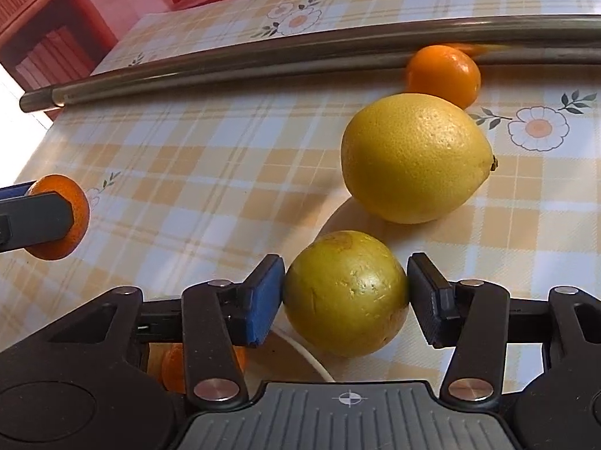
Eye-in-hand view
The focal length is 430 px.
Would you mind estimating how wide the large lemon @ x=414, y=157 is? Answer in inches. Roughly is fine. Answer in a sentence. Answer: The width across the large lemon @ x=414, y=157 works out to 2 in.
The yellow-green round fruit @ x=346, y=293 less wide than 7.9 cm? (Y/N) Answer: Y.
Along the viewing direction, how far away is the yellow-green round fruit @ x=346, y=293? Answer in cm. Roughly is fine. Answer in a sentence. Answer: The estimated depth of the yellow-green round fruit @ x=346, y=293 from the camera is 12 cm.
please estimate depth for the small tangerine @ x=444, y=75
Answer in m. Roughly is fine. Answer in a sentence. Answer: Measured from the camera, the small tangerine @ x=444, y=75 is 0.21 m away.
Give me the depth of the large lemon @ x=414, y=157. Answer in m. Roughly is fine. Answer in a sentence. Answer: In camera coordinates, the large lemon @ x=414, y=157 has a depth of 0.16 m.
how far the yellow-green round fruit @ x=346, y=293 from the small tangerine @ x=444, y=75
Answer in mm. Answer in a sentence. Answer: The segment joining the yellow-green round fruit @ x=346, y=293 and the small tangerine @ x=444, y=75 has a length of 132 mm.
